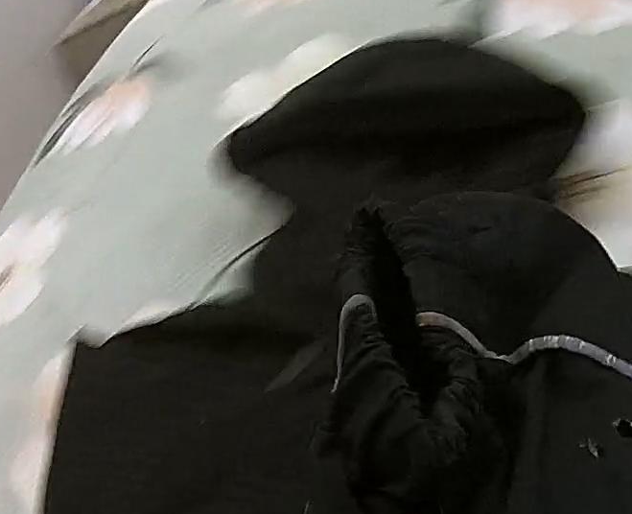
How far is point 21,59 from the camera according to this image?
155.4 cm

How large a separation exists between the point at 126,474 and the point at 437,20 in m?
0.561

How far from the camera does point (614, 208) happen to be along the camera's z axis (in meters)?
0.383

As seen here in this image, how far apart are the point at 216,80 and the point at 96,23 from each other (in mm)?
1100

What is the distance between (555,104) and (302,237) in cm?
20.2

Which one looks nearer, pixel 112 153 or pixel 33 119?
pixel 112 153

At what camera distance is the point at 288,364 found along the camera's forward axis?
0.369 meters

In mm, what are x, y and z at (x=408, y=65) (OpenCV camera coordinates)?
(70, -155, 454)

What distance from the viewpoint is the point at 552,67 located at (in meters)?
0.511

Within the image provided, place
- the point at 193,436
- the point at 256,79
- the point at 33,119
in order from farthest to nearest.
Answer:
the point at 33,119 > the point at 256,79 > the point at 193,436

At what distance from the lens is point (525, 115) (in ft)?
1.261

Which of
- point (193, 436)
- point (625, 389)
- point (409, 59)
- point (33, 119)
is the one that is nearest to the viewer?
point (625, 389)

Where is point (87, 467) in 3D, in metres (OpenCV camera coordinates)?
(-0.167, 0.143, 0.382)

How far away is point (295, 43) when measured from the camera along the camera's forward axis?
28.24 inches

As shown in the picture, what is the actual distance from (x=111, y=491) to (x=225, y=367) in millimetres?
117

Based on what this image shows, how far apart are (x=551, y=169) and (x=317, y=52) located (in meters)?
0.388

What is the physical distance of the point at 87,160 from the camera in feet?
2.446

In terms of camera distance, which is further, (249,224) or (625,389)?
(249,224)

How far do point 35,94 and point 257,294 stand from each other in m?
1.542

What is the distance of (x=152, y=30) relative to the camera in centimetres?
98.6

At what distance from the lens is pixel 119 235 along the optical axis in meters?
0.595

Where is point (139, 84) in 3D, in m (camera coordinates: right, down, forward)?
(-0.264, -0.264, 0.836)

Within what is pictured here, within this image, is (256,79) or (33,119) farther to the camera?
(33,119)
